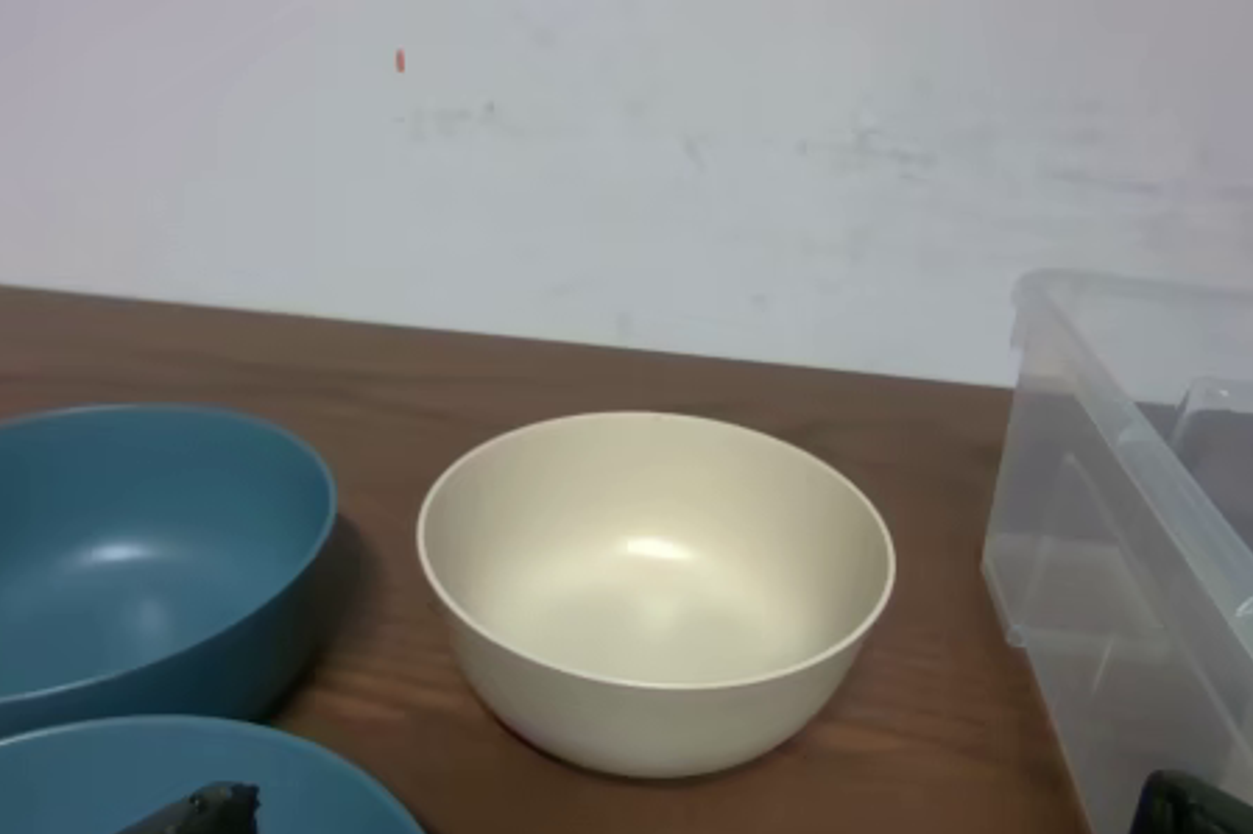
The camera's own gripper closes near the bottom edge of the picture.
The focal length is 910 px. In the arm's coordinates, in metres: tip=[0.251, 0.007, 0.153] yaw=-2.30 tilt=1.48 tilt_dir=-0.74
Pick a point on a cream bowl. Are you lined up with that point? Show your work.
Cream bowl: at (657, 556)
Going straight down, the gripper lands: below the image
Offset right in the image ≈ 0.008 m
Offset up in the image ≈ 0.257 m
Image right, in the arm's axes = (cos(yaw), sin(yaw)) = (cos(-2.30), sin(-2.30)) = (-0.666, -0.746)
Image up, in the arm's axes = (-sin(yaw), cos(yaw)) = (0.746, -0.666)
Move = offset right · image right + offset up · image up = 0.008 · (-0.666, -0.746) + 0.257 · (0.746, -0.666) = (0.186, -0.177) m
New position = tip + move = (0.251, 0.007) + (0.186, -0.177) = (0.437, -0.170) m
Distance to move = √(0.186² + (-0.177)²) = 0.257 m
Lined up (within 0.02 m)? 0.257 ≥ 0.02, so no
